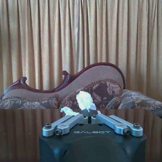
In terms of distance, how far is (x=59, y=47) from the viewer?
7.455 feet

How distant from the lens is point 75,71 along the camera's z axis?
2.29 metres

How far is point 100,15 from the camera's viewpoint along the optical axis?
2.27 meters

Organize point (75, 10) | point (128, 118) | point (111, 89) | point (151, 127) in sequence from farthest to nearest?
1. point (75, 10)
2. point (111, 89)
3. point (128, 118)
4. point (151, 127)

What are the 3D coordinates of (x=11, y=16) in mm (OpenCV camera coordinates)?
(-1185, -1090, 2234)

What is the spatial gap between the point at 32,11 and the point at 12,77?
1200 millimetres

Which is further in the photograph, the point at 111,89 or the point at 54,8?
the point at 54,8

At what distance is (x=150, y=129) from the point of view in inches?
16.07

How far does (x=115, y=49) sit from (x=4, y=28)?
6.381 feet

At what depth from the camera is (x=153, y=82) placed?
2.35 meters

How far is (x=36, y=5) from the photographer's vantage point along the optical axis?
2.22 meters

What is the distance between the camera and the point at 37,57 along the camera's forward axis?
7.498 feet

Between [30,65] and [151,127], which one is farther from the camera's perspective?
[30,65]

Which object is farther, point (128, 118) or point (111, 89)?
point (111, 89)

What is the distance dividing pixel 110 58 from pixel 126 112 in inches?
74.10

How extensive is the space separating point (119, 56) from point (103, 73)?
0.79 m

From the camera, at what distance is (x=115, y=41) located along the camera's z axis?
229.7 cm

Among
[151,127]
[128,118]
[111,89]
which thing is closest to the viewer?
[151,127]

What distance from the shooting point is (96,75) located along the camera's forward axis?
5.636ft

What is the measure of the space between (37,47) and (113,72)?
1.38 meters

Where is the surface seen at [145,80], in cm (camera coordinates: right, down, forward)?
(112.2, -1.5, 230.6)

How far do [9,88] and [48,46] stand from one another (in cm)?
93.9

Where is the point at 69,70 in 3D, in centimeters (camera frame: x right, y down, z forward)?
(-19.4, -18.3, 227.7)
